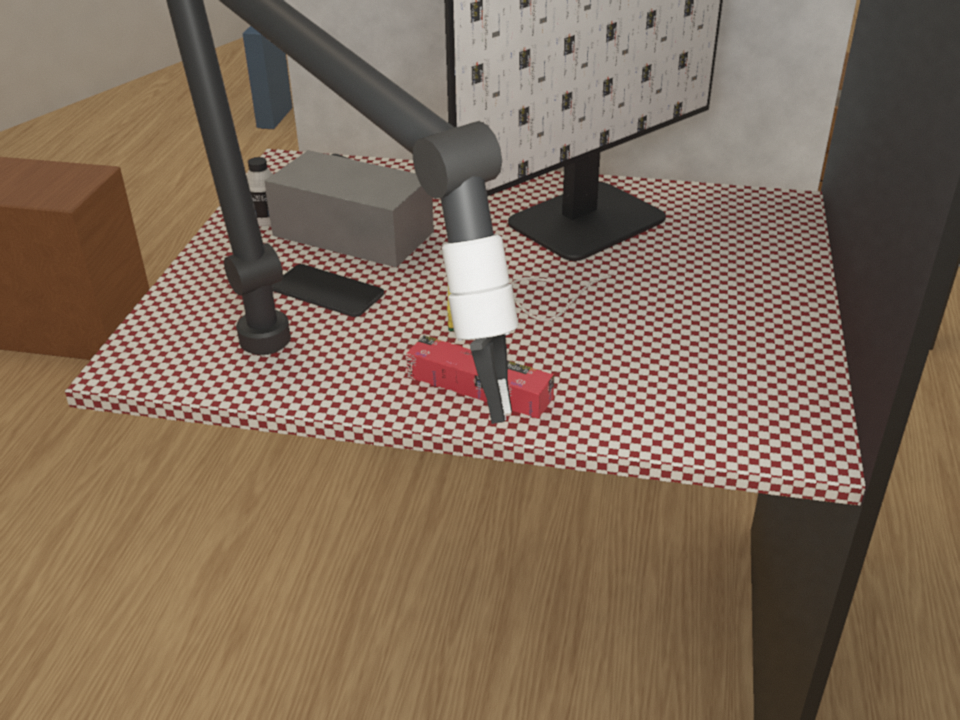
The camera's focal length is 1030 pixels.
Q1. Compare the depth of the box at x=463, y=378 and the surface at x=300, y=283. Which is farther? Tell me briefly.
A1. Looks like the surface at x=300, y=283.

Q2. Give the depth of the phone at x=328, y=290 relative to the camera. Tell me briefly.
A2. Roughly 1.50 meters.

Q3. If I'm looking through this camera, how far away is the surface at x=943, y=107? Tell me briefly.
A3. 1.01 meters or so.

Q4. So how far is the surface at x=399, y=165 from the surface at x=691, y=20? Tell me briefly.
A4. Around 0.56 meters.

